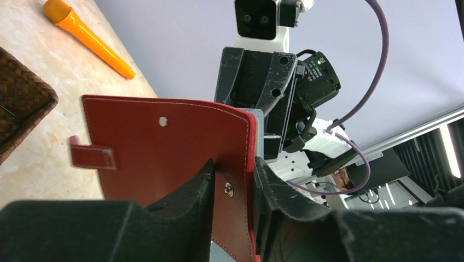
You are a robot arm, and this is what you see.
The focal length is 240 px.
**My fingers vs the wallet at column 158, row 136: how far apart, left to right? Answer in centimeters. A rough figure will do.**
5 cm left

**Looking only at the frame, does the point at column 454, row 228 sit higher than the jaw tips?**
no

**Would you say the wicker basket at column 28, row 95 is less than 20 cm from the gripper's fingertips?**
no

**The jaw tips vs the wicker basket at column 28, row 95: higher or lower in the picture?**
lower

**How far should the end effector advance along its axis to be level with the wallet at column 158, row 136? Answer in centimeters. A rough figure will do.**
approx. 2 cm

